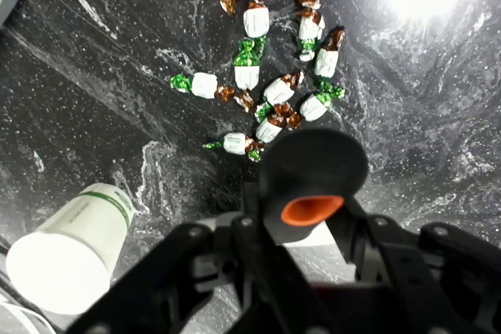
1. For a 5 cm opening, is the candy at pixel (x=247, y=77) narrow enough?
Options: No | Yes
Yes
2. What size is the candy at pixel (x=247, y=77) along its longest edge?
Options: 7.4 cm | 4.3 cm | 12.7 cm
4.3 cm
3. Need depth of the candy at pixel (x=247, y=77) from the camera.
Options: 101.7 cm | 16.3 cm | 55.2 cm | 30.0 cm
30.0 cm
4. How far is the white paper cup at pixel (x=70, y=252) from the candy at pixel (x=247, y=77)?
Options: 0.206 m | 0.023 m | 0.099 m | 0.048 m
0.206 m
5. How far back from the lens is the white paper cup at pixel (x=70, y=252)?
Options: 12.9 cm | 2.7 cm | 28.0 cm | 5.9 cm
28.0 cm
